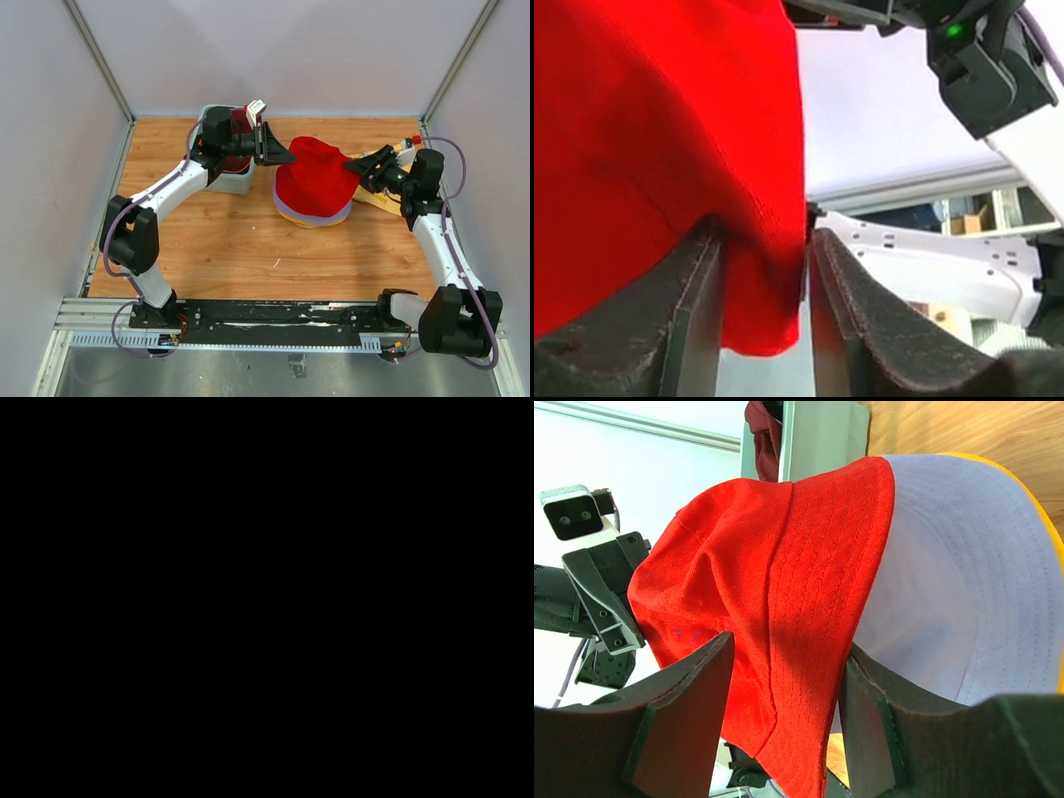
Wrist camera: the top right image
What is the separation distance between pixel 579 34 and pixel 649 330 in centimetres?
6.8

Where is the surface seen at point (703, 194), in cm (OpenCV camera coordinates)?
(-2.1, -0.1, 13.8)

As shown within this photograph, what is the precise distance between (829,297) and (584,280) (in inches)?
3.02

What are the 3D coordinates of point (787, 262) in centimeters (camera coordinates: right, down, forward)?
(-0.3, 1.4, 14.1)

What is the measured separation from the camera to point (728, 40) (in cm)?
13.2

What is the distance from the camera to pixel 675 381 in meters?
0.082

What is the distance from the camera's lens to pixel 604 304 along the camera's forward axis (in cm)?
9.1

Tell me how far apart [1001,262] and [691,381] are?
481mm

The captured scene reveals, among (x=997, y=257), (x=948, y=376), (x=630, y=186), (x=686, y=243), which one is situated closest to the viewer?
(x=948, y=376)

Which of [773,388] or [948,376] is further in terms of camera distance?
[773,388]

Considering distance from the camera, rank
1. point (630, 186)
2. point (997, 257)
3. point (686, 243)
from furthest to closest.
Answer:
point (997, 257), point (630, 186), point (686, 243)

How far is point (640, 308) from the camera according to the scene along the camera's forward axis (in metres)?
0.089

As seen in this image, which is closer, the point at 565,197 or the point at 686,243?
the point at 686,243

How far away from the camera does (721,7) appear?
0.131m

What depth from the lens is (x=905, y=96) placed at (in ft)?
2.723

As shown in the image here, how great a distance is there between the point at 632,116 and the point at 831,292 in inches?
2.30

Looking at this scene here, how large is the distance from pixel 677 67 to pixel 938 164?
0.813 m

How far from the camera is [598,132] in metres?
0.136

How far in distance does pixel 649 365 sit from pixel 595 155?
0.084 metres

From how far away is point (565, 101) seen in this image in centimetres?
13.3

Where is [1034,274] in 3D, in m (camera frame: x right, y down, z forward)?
(0.192, 0.061, 0.533)

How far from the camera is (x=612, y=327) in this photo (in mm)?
81

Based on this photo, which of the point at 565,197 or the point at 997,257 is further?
the point at 997,257
